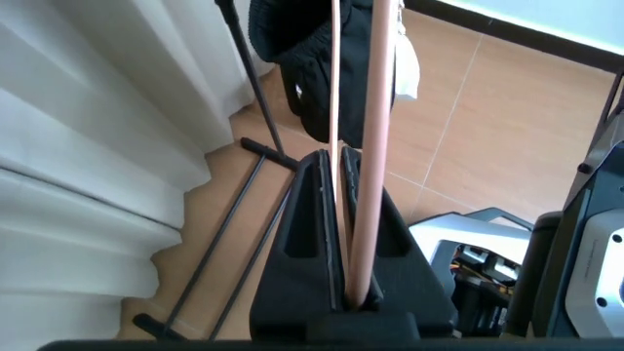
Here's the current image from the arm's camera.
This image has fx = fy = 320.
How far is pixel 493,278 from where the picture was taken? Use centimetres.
95.6 cm.

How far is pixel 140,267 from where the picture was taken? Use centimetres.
111.6 cm.

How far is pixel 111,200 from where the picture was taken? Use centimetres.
82.0 cm.

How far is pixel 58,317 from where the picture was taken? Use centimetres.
86.7 cm.

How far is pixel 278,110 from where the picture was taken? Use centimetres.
140.8 cm.

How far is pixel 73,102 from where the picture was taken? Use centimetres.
66.2 cm.

